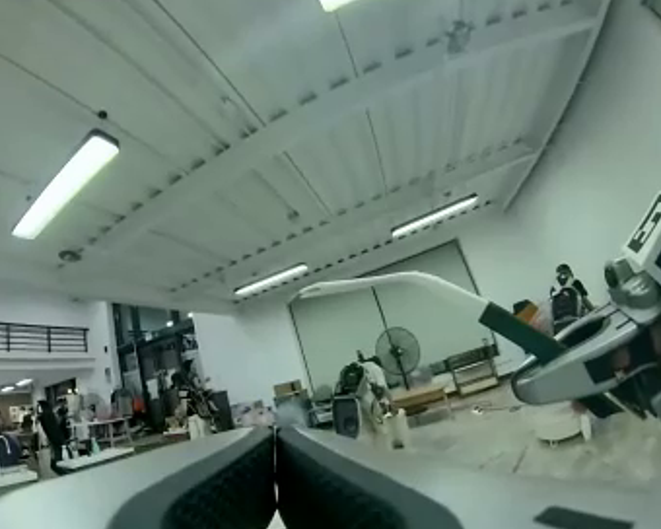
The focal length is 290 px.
the spot at (x=541, y=240) depth value = 4.54 metres
point-to-point distance the spot at (x=541, y=240)–the spot at (x=228, y=267) = 5.06 metres
the spot at (x=113, y=244) observed depth = 2.30 metres
the spot at (x=387, y=327) camera distance = 5.36 metres
the spot at (x=228, y=267)/the spot at (x=137, y=339) closer to camera = the spot at (x=228, y=267)
